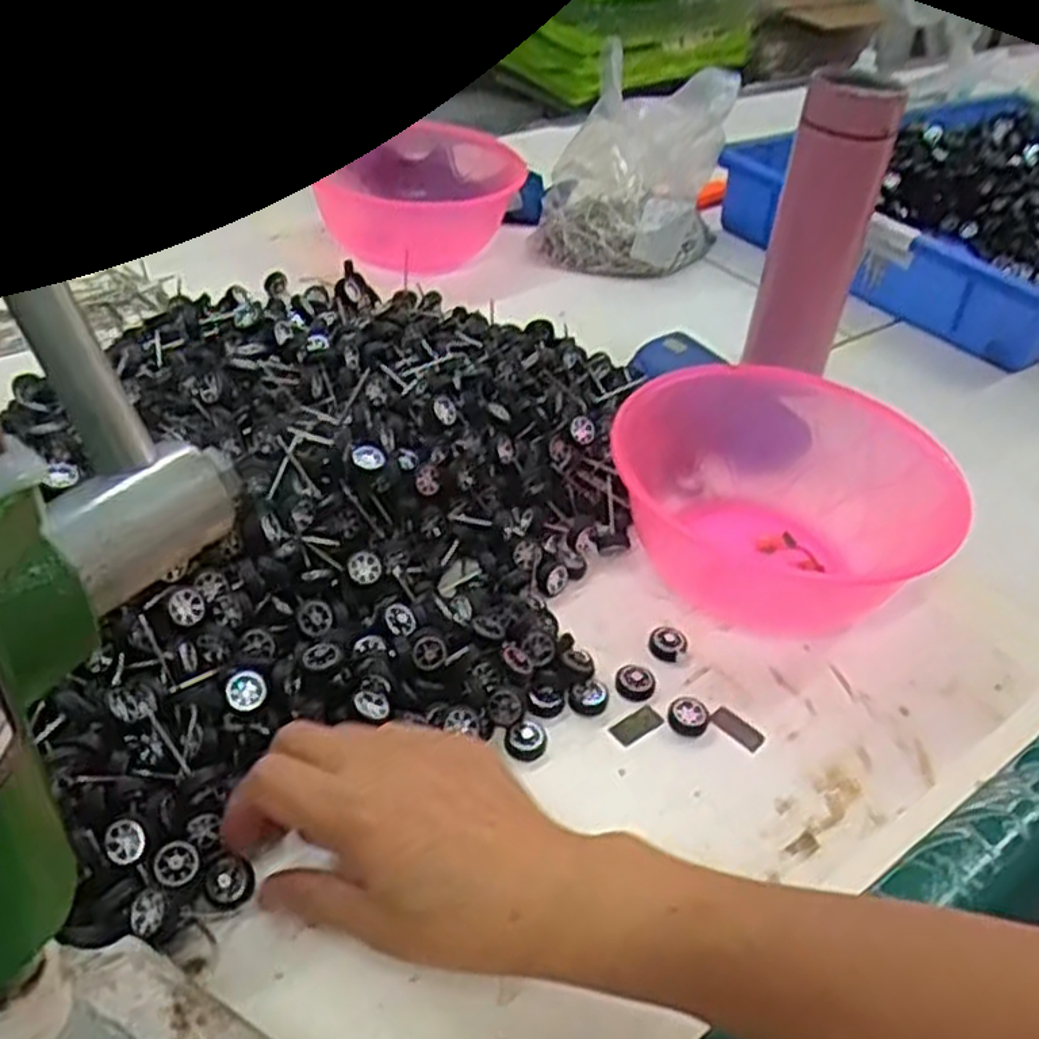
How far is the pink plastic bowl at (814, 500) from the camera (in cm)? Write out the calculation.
Endpoints: (628, 500), (972, 500)
Actual size ≈ 20.9 cm
Size in the image = 972 - 628 = 344 px
Focal length ≈ 1000 px
Distance = focal length × actual size / size in the image = 1000 × 20.9 / 344 = 60.8 cm
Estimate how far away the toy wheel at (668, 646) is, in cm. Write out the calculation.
Endpoints: (647, 644), (688, 644)
Actual size ≈ 2.2 cm
Size in the image = 688 - 647 = 41 px
Distance = focal length × actual size / size in the image = 1000 × 2.2 / 41 = 53.7 cm
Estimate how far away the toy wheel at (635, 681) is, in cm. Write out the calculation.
Endpoints: (614, 683), (655, 683)
Actual size ≈ 2.1 cm
Size in the image = 655 - 614 = 41 px
Distance = focal length × actual size / size in the image = 1000 × 2.1 / 41 = 51.2 cm
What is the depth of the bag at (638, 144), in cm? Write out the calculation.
Endpoints: (618, 39), (554, 263)
Actual size ≈ 21.9 cm
Size in the image = √((618 - 554)² + (263 - 39)²) = 233 px
Distance = focal length × actual size / size in the image = 1000 × 21.9 / 233 = 94.0 cm
